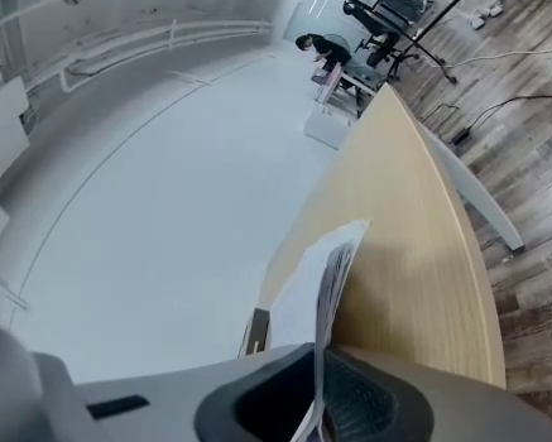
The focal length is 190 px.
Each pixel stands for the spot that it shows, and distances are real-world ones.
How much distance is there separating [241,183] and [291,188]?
38.4 cm

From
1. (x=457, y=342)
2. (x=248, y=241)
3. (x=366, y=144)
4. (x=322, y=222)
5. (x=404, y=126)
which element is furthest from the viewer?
(x=248, y=241)

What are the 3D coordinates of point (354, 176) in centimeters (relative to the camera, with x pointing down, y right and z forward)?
(-7.5, 12.1, 28.7)

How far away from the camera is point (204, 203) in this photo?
4.132 feet

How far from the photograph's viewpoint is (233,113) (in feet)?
6.487

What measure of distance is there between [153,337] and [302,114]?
2.697 meters

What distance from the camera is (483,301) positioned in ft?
0.169

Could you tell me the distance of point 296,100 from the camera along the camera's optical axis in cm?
263.6

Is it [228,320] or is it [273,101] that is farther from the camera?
[273,101]

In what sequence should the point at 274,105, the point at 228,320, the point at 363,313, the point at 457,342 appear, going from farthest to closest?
1. the point at 274,105
2. the point at 228,320
3. the point at 363,313
4. the point at 457,342

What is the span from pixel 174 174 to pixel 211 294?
875mm

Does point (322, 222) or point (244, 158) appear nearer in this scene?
point (322, 222)

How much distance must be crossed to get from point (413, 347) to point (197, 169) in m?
1.551

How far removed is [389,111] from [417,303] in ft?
0.924

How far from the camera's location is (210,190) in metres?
1.333

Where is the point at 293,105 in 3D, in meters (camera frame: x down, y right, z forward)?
(-1.596, 0.181, 2.512)

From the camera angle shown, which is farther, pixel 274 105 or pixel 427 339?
pixel 274 105

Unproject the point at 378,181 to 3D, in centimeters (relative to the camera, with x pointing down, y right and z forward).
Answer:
(-5.1, 11.8, 20.5)

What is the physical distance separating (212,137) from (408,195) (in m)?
1.810

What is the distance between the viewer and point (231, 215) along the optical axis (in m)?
1.263

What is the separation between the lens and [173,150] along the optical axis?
1.460m

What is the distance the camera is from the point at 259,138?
1.830 metres

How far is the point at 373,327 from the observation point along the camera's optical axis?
11.7cm
